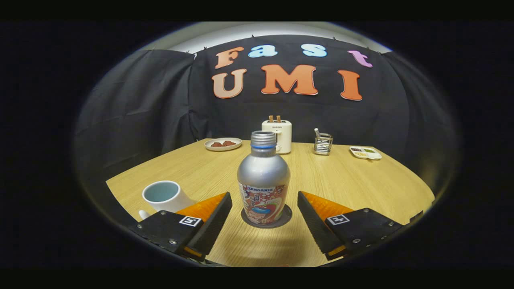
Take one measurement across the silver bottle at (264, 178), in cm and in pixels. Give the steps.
Physical size ≈ 6.8 cm
Edge pixels: (237, 178), (289, 178)
Apparent size = 289 - 237 = 52 px
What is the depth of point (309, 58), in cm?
66.6
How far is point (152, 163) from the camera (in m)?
0.454
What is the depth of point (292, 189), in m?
0.315
